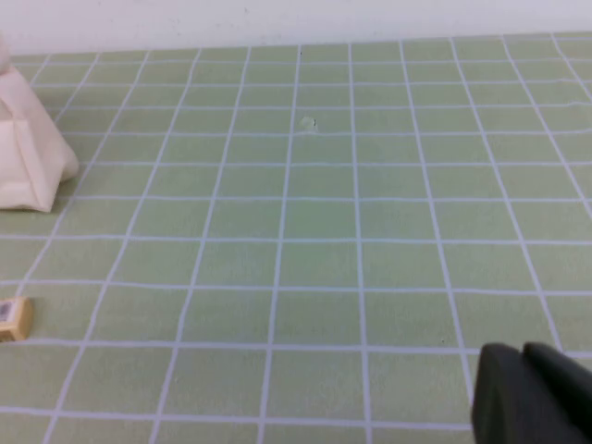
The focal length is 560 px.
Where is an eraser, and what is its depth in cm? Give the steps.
Pixel: (17, 309)
Endpoints: (16, 298), (16, 339)
Size in pixels = 339 − 298 = 41 px
Actual size ≈ 2.3 cm
Distance from the camera = focal length × actual size ÷ size in pixels = 560 × 2.3 ÷ 41 = 31.4 cm
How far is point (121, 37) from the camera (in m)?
0.57
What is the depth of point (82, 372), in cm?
29.5
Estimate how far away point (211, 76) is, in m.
0.53
